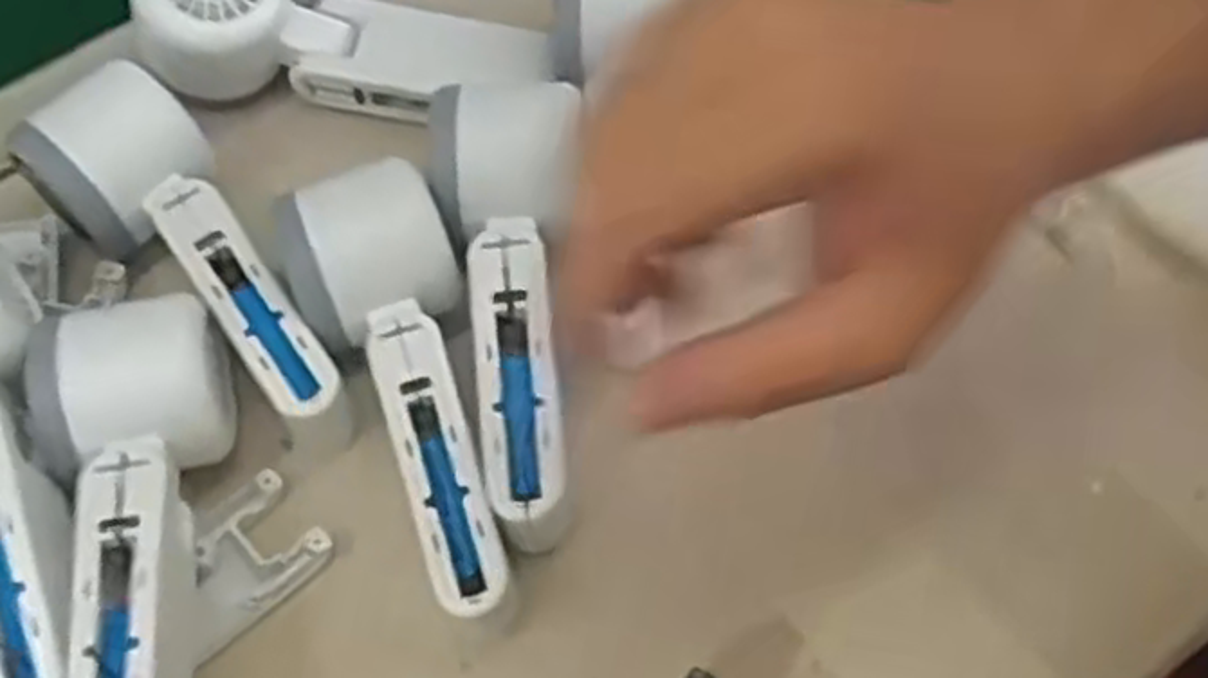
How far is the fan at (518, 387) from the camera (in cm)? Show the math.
Edge pixels: (518, 83), (518, 551)
Actual span ≈ 16.1 cm
Apparent span = 551 − 83 = 468 px
Focal length ≈ 1230 px
Distance = focal length × actual span / apparent span = 1230 × 16.1 / 468 = 42.3 cm
